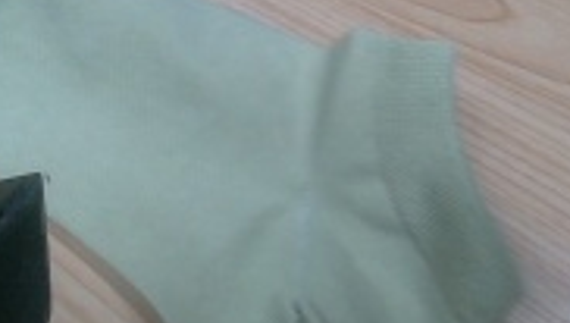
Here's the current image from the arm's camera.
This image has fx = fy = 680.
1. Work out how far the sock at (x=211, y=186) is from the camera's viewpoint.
6.9 inches
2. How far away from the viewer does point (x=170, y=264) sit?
6.5 inches
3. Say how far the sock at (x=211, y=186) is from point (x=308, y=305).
1.6 inches
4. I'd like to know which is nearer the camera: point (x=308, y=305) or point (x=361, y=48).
Point (x=308, y=305)
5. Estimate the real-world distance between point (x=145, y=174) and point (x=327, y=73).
2.3 inches
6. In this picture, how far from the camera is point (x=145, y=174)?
6.9 inches
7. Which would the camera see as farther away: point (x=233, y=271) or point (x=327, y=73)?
Point (x=327, y=73)
